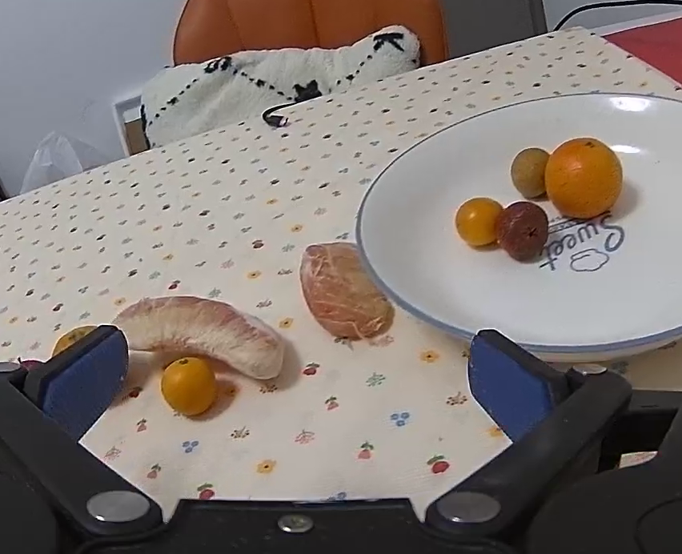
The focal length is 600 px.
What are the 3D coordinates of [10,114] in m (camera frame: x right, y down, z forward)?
(-1.055, -0.494, 1.650)

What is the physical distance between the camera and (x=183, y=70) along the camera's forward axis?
35.34 inches

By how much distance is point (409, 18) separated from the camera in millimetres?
808

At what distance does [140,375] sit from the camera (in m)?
0.284

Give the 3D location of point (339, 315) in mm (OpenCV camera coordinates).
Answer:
(0, 17, 265)

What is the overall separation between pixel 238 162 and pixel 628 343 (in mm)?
367

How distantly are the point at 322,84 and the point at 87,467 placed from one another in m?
0.844

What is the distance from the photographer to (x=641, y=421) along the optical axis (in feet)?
0.276

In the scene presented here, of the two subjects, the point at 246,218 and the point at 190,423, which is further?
the point at 246,218

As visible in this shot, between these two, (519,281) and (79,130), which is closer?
(519,281)

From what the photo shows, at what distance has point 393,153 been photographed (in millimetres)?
411

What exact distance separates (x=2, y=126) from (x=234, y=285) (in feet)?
5.754

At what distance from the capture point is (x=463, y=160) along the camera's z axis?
323mm

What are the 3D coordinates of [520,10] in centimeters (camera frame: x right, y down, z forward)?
(57.2, -80.5, 165.8)

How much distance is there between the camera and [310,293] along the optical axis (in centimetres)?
27.6

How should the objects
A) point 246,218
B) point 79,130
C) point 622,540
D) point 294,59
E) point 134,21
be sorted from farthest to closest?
1. point 79,130
2. point 134,21
3. point 294,59
4. point 246,218
5. point 622,540

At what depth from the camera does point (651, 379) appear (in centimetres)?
20.2

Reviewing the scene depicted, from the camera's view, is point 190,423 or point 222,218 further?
point 222,218

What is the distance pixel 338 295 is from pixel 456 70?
335 millimetres

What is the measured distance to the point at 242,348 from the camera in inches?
10.01

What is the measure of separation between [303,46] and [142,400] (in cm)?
81.1

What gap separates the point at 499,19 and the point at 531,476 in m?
1.853

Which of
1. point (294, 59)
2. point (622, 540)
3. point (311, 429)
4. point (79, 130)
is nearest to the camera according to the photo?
point (622, 540)
